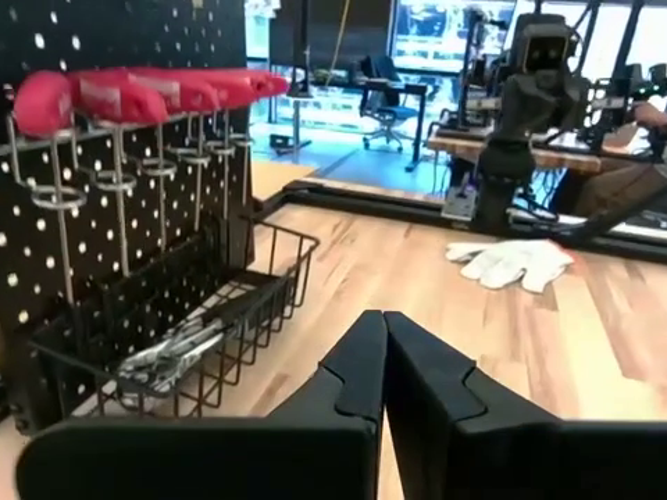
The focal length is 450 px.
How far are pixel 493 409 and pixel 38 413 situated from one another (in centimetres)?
33.1

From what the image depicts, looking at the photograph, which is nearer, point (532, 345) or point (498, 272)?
point (532, 345)

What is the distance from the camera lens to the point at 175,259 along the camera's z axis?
1.330 feet

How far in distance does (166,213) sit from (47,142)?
0.418 ft

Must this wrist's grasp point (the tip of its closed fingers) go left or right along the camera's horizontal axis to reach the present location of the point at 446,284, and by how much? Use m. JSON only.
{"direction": "right", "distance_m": 0.136}

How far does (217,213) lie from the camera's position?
461 millimetres

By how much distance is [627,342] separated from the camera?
48.4 centimetres

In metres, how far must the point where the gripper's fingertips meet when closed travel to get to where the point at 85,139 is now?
0.260

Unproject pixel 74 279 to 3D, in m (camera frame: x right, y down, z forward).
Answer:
(-0.175, 0.020, 0.304)

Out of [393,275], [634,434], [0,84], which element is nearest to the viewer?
[634,434]

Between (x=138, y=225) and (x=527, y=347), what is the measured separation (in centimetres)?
39.4

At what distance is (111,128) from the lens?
30.0 centimetres

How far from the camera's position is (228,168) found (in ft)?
1.530

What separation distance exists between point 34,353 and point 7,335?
0.023 metres

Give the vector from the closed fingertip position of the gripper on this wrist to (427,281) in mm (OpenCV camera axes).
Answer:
(112, 21, 482)

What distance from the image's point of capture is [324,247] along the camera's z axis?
66.6 centimetres

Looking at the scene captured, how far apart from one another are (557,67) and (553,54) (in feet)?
0.049

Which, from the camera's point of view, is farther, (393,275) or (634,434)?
(393,275)

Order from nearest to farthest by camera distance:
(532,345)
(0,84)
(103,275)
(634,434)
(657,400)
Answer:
(634,434) → (0,84) → (103,275) → (657,400) → (532,345)

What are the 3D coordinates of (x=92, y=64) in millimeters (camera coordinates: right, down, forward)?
(-155, -119, 290)

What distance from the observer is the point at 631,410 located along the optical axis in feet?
1.283

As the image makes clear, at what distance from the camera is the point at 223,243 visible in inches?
19.02

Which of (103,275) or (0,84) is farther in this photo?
(103,275)

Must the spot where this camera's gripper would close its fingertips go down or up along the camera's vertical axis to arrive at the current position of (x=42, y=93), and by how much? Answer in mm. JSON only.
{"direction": "up", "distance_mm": 100}

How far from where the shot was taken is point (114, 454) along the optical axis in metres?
0.035

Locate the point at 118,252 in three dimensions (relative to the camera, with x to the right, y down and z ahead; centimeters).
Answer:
(-16.2, 0.2, 34.1)

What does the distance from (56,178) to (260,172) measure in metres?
0.787
